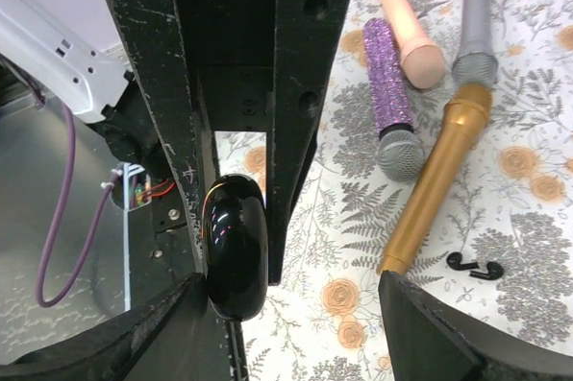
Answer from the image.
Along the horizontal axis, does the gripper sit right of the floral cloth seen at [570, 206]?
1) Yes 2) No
2
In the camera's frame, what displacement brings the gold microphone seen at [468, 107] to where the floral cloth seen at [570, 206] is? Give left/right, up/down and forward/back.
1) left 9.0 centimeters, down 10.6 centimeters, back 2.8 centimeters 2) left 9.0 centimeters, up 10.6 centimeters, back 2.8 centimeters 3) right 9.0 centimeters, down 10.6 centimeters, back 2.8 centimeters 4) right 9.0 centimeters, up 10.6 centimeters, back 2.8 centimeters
3
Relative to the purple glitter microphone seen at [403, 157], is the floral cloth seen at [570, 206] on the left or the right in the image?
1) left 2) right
2
